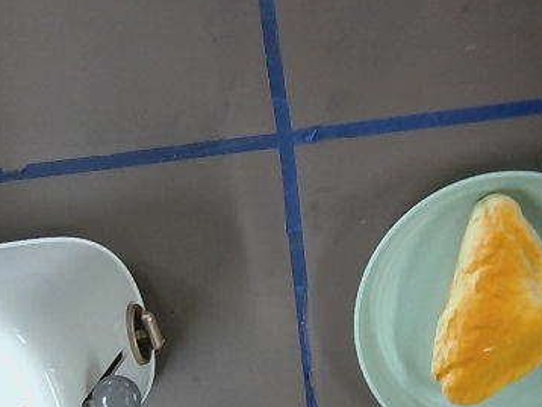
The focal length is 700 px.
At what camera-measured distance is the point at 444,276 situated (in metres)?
0.475

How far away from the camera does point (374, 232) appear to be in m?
0.477

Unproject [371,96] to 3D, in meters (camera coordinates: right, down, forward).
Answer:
(0.066, -0.070, 0.462)

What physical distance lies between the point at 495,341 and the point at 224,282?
7.31 inches

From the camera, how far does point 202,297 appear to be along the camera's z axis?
19.27 inches

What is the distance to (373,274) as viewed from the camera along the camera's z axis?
1.543ft

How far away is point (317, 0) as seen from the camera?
45.3cm

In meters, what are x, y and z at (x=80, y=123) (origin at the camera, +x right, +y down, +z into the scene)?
(-0.126, -0.053, 0.473)

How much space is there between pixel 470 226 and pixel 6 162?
0.313 m

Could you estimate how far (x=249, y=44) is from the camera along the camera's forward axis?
459 millimetres

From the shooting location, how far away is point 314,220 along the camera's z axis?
18.80 inches

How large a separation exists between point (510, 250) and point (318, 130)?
0.146 m

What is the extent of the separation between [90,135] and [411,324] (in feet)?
0.833

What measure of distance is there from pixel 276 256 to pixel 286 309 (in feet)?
0.128

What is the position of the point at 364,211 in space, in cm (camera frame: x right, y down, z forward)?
(6.3, 0.5, 47.5)

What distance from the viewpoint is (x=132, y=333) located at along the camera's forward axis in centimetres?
43.3

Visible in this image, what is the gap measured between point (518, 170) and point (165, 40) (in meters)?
0.248

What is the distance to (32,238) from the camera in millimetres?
487
